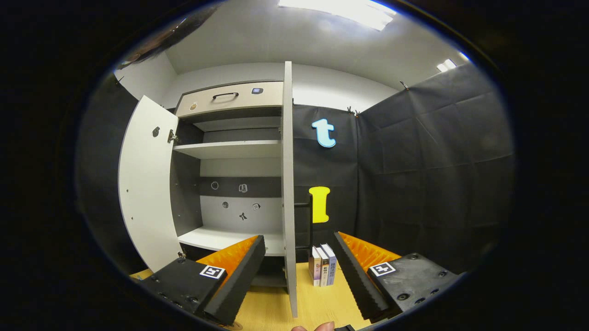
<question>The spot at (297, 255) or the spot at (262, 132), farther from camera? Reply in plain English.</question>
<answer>The spot at (297, 255), it's more distant.</answer>
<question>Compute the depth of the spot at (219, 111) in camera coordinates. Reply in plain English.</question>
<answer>Depth: 49.8 centimeters.</answer>
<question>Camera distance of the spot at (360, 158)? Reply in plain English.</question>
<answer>111.3 centimeters from the camera.</answer>
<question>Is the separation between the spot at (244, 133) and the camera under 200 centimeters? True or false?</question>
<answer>True</answer>
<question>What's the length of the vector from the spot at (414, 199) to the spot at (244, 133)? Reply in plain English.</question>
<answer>Around 105.4 centimeters.</answer>
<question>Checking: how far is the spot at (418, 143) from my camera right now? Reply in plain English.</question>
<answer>Around 61.7 centimeters.</answer>
